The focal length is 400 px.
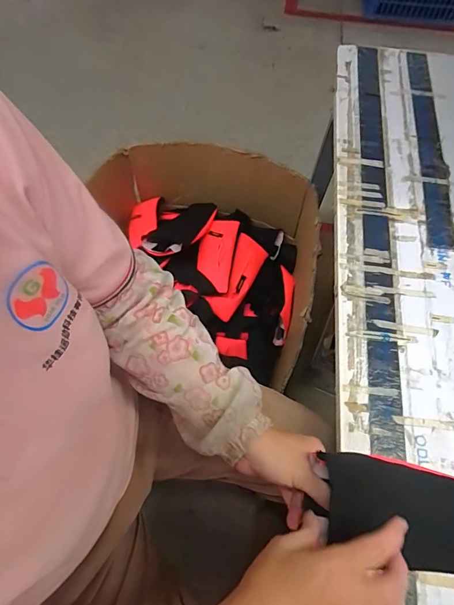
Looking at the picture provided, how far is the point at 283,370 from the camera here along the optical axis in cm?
75.9

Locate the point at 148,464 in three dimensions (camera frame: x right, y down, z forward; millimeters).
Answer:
(-99, 206, 505)

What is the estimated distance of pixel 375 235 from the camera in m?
0.57

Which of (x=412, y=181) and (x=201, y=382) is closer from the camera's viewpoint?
(x=201, y=382)

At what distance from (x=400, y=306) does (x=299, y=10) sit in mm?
2141

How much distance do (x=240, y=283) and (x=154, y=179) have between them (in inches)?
15.56

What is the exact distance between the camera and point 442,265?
0.56 metres

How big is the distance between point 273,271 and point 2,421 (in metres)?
0.89

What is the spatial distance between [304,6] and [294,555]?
2426mm

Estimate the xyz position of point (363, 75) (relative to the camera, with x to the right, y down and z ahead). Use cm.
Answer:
(25.1, -41.7, 72.8)

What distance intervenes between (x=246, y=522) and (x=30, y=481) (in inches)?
36.35

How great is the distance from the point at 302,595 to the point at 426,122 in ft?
2.32

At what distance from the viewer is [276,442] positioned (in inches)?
16.30

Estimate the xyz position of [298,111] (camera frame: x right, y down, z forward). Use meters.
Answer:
(0.332, -0.892, 1.853)

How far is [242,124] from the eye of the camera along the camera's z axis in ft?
6.55

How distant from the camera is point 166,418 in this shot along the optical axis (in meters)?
0.52

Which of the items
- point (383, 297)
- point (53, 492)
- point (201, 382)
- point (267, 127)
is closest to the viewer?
point (53, 492)

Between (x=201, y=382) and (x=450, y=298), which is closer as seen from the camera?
(x=201, y=382)

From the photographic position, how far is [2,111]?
0.771ft

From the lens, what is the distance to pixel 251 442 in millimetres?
406

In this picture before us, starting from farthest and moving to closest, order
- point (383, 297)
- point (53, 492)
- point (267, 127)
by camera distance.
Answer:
1. point (267, 127)
2. point (383, 297)
3. point (53, 492)

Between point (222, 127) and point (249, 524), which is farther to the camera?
point (222, 127)

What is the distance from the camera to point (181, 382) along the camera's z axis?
0.41m
